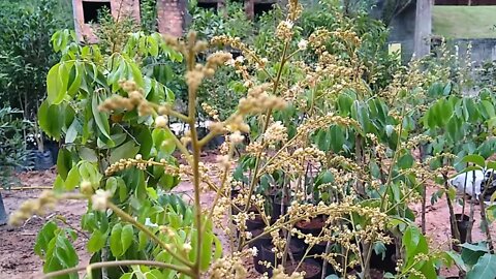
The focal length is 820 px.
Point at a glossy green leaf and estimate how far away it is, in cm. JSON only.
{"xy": [100, 118], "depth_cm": 195.3}
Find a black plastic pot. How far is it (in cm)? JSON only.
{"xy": [271, 254], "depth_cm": 318.2}
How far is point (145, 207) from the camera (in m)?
2.025
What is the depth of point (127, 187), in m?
2.016
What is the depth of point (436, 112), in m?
2.474
